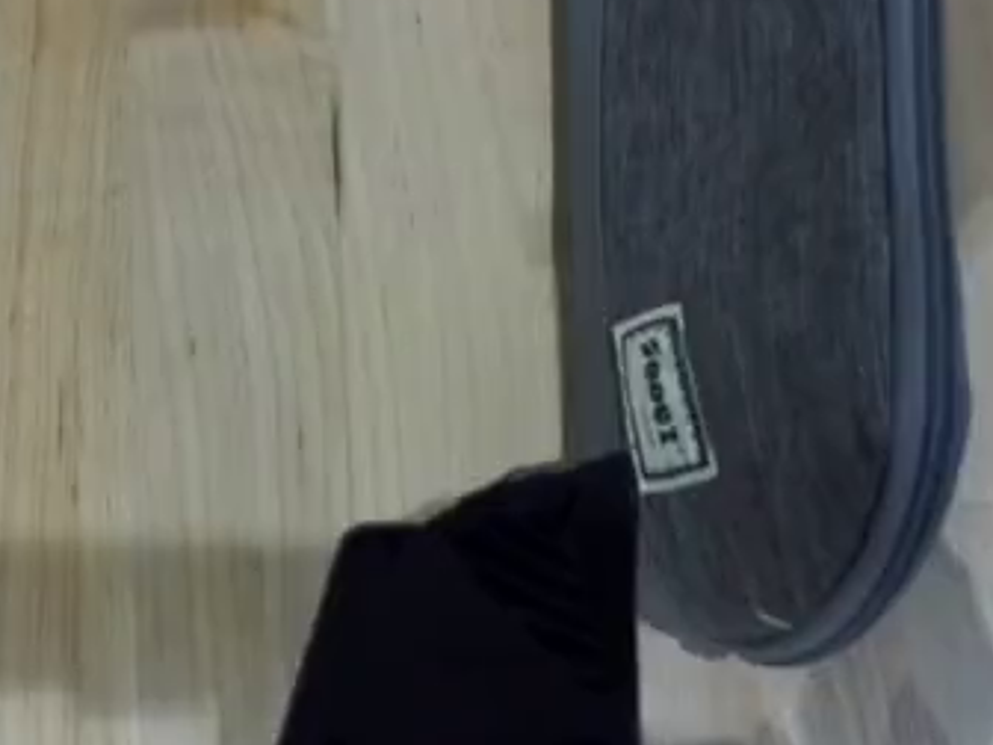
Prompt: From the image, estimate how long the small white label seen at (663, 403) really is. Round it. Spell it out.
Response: four centimetres

